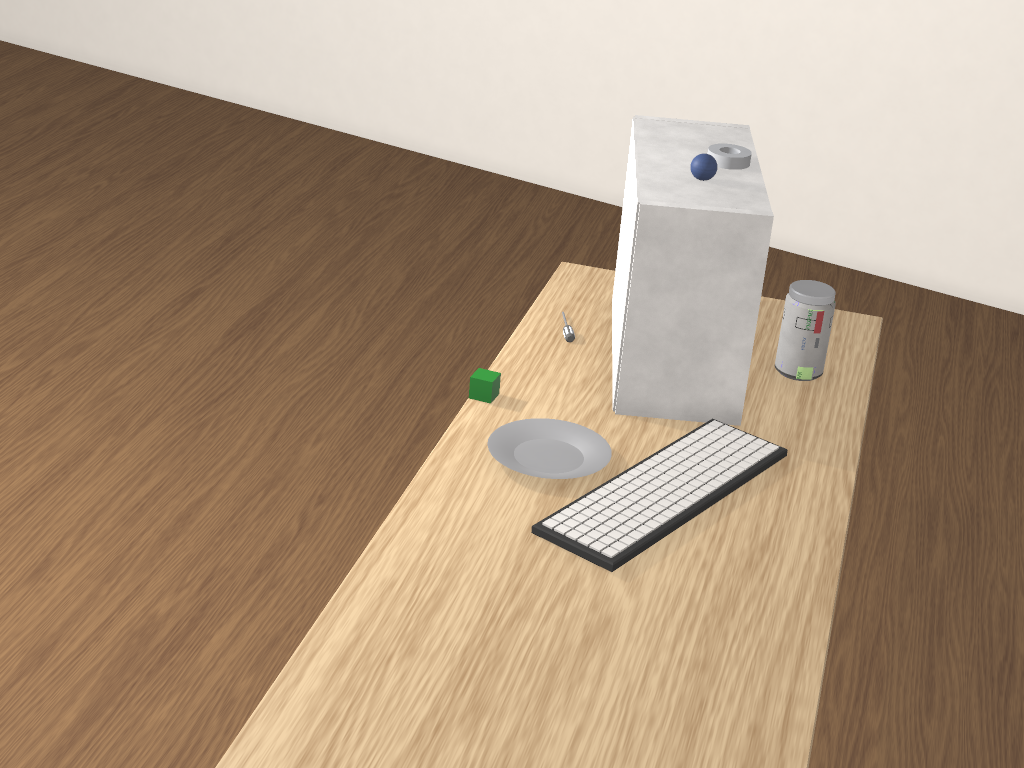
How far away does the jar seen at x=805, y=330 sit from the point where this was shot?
251cm
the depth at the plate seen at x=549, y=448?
228cm
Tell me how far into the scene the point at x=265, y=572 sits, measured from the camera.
315cm
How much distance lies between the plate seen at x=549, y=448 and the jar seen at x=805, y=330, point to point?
50cm
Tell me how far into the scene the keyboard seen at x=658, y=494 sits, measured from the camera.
216cm
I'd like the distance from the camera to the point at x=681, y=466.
224cm
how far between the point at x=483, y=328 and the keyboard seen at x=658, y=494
214cm
